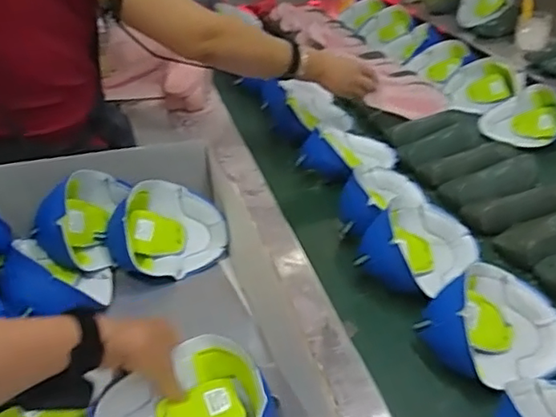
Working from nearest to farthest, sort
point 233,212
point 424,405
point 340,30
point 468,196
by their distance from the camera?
point 424,405 → point 233,212 → point 468,196 → point 340,30

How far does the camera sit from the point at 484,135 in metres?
1.276

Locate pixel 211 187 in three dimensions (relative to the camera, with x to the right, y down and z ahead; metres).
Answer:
(-0.106, -0.034, 0.914)

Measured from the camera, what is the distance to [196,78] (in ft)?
4.490

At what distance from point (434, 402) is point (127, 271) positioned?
1.498ft

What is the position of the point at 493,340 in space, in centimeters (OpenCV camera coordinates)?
(27.4, 16.8, 74.1)

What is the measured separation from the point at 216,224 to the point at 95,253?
0.186 metres

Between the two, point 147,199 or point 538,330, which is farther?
point 147,199

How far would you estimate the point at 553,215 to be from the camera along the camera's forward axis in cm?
91.9

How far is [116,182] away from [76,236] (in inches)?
4.13

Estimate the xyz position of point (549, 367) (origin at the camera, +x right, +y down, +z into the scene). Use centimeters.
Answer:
(33.6, 19.7, 72.1)

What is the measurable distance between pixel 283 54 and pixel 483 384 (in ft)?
2.108

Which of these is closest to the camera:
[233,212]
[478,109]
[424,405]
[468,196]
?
[424,405]

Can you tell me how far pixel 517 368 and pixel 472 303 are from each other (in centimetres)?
9.7

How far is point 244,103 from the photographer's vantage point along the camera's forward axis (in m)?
1.472

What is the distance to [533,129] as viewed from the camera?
1228mm

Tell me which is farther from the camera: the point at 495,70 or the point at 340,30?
the point at 340,30

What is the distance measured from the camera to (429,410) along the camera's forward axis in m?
0.706

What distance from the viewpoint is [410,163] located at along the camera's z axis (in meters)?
1.127

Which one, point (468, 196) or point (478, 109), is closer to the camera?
point (468, 196)

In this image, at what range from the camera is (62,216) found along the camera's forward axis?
2.620ft

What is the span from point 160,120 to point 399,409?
888mm

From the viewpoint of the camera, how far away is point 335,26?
173.5 cm
